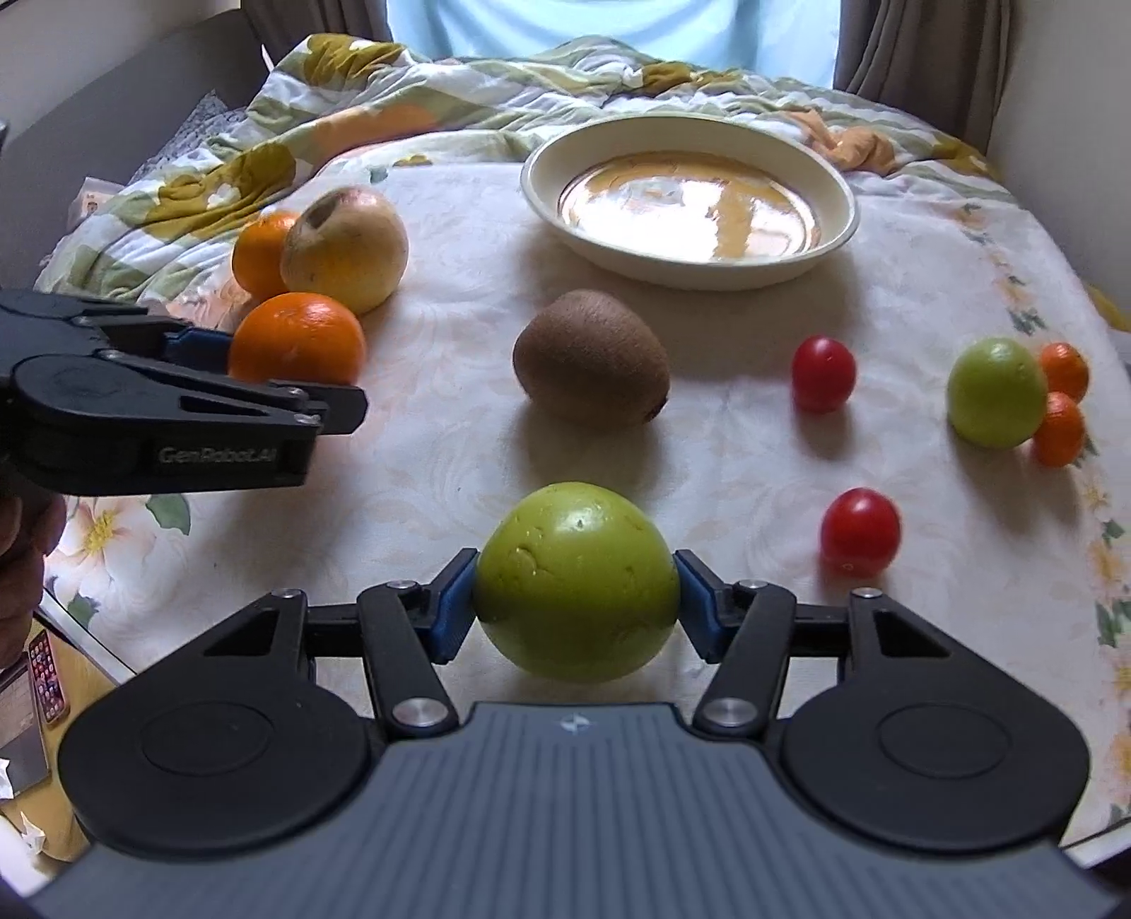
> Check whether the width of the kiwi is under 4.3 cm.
no
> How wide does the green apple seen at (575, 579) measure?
around 4.6 cm
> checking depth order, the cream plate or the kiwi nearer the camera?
the kiwi
